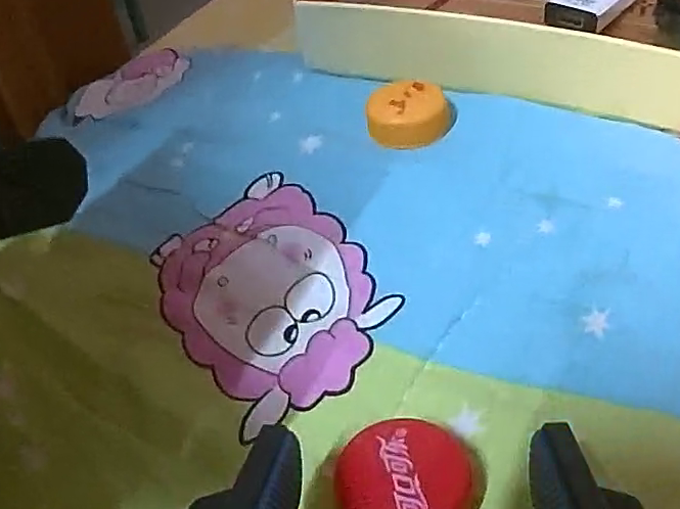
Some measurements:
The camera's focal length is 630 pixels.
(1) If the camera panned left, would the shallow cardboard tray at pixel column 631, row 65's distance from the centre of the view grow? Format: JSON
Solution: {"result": "yes"}
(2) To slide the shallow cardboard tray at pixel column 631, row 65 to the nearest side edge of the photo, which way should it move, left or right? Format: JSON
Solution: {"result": "right"}
